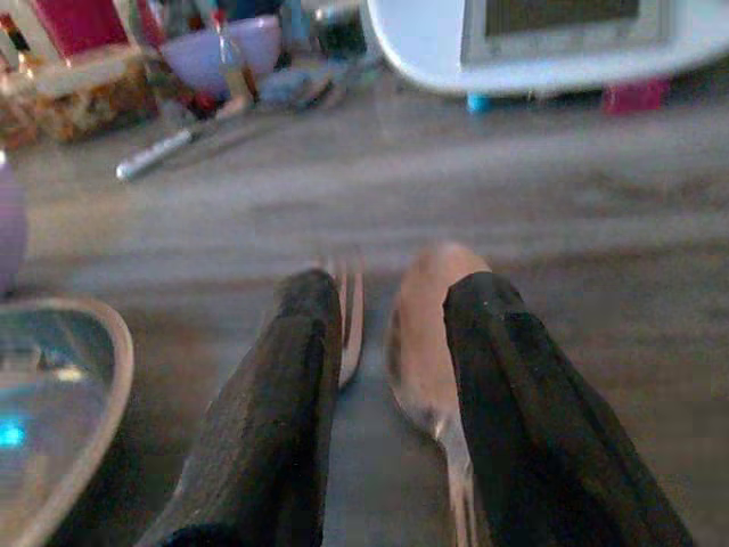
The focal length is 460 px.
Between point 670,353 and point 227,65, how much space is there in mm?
456

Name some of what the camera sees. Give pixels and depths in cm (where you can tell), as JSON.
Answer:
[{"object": "spoon", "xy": [427, 332]}, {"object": "fork", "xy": [347, 308]}, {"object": "white appliance", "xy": [546, 40], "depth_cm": 27.7}]

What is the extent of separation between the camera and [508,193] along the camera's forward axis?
217 mm

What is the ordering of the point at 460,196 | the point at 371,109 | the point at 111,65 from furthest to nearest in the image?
1. the point at 111,65
2. the point at 371,109
3. the point at 460,196

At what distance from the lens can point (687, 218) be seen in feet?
0.58

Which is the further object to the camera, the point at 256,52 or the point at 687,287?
the point at 256,52

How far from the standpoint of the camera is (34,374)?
15.2cm

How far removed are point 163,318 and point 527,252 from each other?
0.15 m

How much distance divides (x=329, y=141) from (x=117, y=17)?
455 mm

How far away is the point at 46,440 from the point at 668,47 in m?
0.33

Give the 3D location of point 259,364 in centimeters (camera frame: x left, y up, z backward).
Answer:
(1.6, -1.4, -6.7)

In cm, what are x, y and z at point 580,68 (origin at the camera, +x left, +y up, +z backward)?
(-12.6, 11.7, -26.9)

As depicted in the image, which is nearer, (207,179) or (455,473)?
(455,473)

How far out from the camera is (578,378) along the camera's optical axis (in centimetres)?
6.6

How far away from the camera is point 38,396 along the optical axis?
148mm

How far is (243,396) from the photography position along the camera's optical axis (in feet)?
0.20

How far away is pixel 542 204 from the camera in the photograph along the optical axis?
0.670ft

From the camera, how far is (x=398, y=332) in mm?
151
